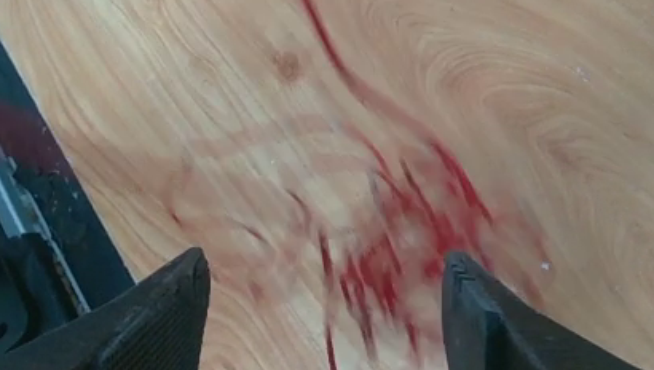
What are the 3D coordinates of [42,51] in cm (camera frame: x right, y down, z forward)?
(-15.5, -7.3, 38.0)

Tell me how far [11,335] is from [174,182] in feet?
0.336

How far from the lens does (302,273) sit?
0.281 meters

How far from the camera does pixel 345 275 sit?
27.3 centimetres

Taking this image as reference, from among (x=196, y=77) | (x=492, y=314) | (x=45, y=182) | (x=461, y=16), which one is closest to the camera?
(x=492, y=314)

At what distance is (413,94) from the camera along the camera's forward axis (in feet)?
0.929

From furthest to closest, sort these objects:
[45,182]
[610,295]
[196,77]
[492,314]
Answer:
[45,182] → [196,77] → [610,295] → [492,314]

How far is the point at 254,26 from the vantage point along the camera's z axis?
0.326 metres

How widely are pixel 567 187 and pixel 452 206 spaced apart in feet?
0.142

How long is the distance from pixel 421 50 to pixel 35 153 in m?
0.214

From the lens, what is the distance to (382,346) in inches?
10.22

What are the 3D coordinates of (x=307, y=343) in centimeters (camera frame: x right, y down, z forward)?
(-0.7, 6.3, 27.2)

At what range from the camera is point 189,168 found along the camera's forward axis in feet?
1.045

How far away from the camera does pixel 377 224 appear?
10.79 inches

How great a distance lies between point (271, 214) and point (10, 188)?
0.524ft

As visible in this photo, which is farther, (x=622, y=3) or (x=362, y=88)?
(x=362, y=88)

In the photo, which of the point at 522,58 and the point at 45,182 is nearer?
the point at 522,58

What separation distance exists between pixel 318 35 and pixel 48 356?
24.1cm

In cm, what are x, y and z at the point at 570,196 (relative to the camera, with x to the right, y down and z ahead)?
(8.9, 0.4, 24.7)

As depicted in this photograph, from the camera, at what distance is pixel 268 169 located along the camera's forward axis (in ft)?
0.988

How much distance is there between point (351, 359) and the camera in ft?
0.863

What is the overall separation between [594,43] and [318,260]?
13.8cm

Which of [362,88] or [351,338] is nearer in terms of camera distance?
[351,338]
